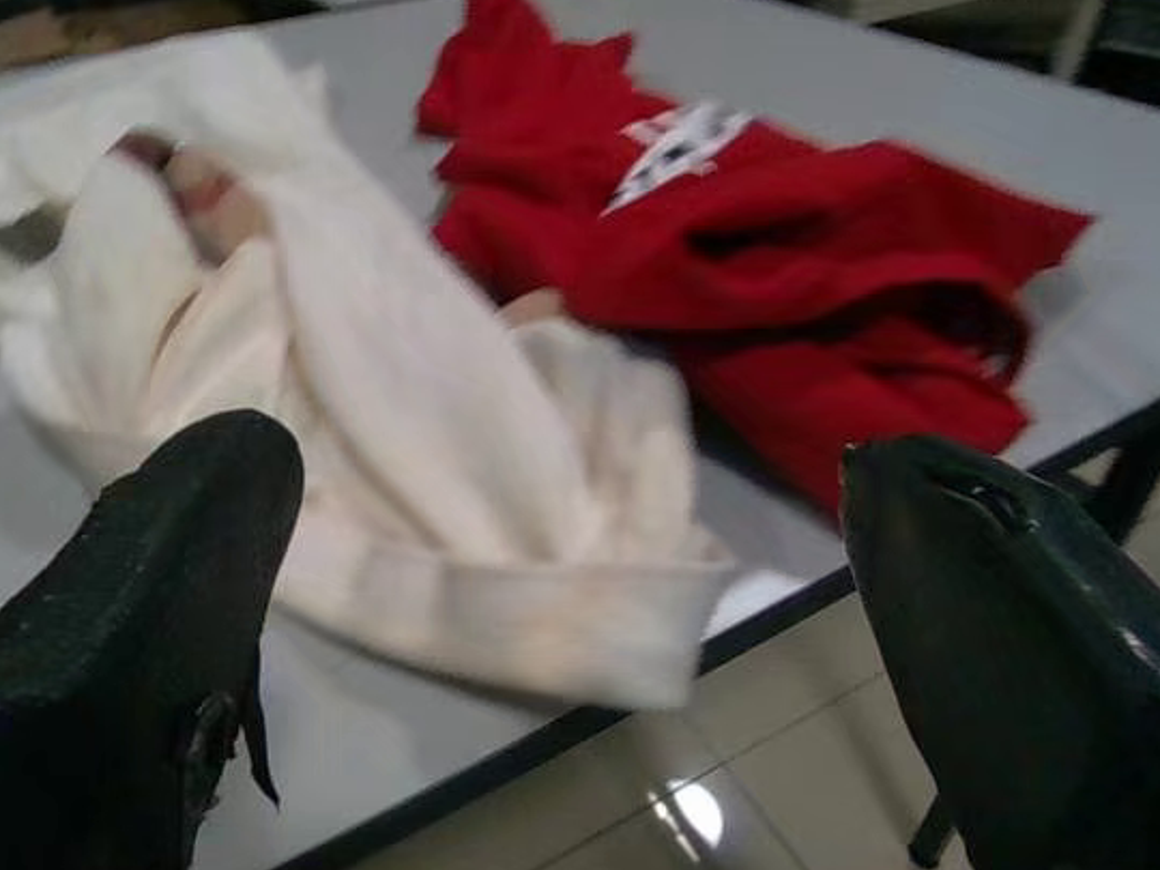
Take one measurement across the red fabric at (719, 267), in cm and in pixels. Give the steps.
True size ≈ 24.1 cm
Edge pixels: (446, 157), (1008, 383)
Size in the image = √((1008 - 446)² + (383 - 157)²) = 606 px
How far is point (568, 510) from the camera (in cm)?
23.4
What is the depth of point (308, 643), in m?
0.24
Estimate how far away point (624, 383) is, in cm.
26.0
